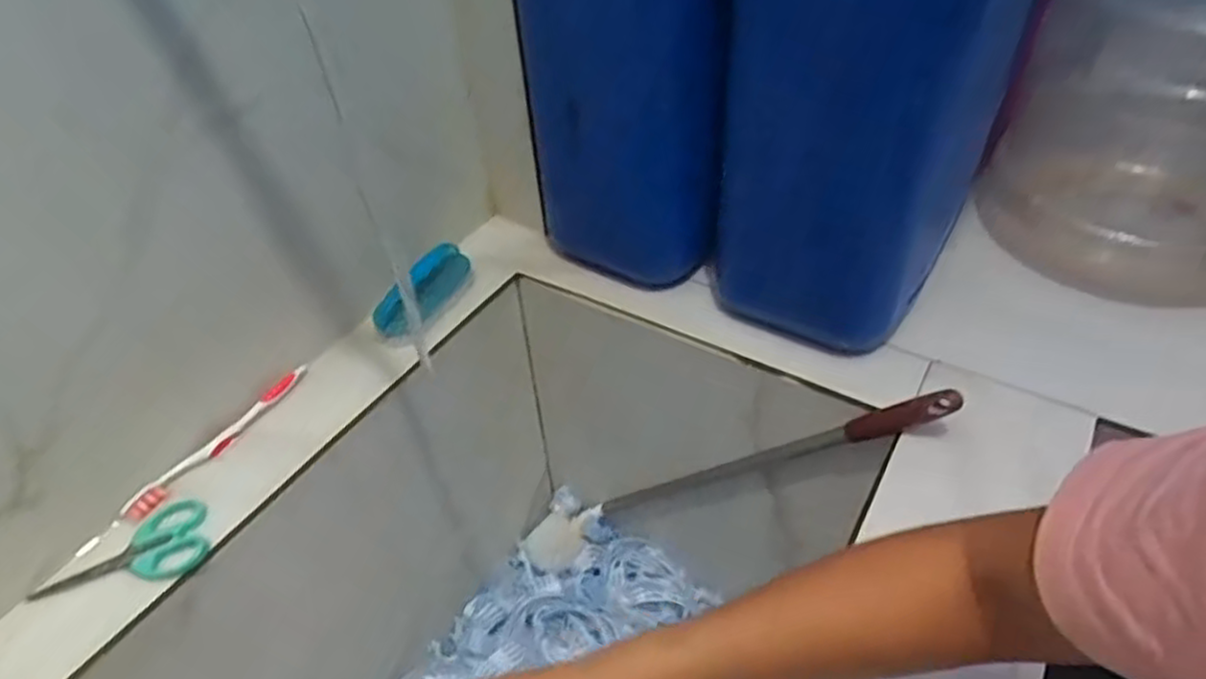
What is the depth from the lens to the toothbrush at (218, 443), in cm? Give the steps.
Edges: (121, 521), (303, 364)
Real size parallel to the image plane ≈ 20.1 cm
Size in the image = sqrt((303 - 121)^2 + (521 - 364)^2) = 240 px
Focal length ≈ 740 px
Depth = focal length * real size / size in the image = 740 * 20.1 / 240 = 62.0 cm
